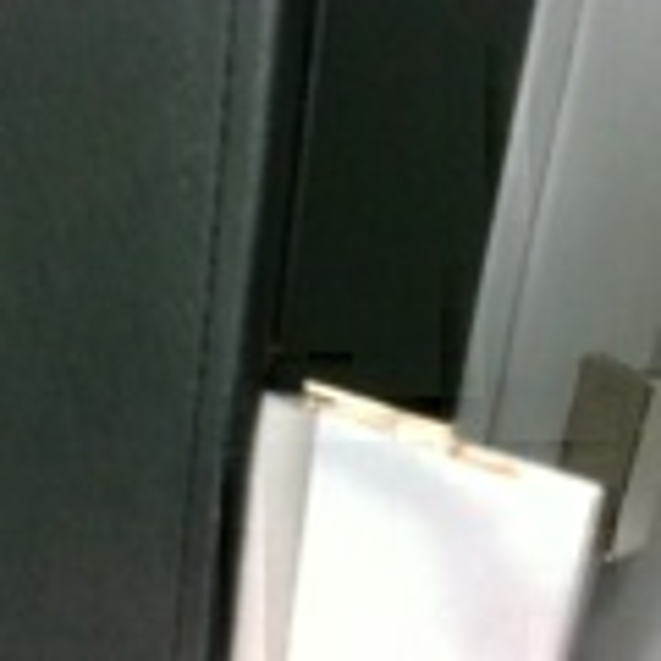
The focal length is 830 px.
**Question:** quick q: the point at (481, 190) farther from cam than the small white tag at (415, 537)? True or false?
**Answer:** true

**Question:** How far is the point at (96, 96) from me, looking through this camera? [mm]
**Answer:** 107 mm

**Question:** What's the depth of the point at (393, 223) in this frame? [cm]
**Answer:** 10.6 cm

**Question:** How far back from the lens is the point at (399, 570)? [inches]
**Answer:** 3.4 in

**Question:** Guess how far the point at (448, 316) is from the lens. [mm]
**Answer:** 120 mm

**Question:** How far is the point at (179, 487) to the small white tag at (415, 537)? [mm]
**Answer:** 35 mm

